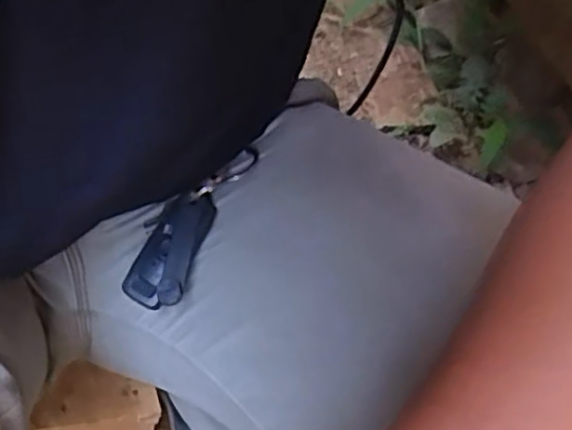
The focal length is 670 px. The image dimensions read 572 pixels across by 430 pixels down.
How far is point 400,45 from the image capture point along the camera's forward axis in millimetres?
1096

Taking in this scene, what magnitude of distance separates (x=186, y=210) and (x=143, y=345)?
0.095 metres

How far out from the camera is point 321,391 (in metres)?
0.343

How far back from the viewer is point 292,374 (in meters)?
0.354

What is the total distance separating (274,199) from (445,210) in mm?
92

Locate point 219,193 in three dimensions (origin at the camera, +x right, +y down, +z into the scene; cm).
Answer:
(-4.2, -1.2, 41.0)

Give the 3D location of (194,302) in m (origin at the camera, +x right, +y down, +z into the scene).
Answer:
(-0.054, 0.052, 0.391)

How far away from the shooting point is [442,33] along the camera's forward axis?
3.821 feet

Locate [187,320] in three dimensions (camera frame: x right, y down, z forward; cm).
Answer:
(-5.8, 6.3, 39.0)

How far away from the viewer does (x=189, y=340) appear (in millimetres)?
387

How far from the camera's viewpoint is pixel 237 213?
402 millimetres

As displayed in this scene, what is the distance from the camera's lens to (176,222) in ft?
1.284

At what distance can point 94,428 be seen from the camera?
500mm

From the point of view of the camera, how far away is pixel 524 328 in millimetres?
214

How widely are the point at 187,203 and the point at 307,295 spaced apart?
0.292ft

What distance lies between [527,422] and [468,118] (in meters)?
0.873
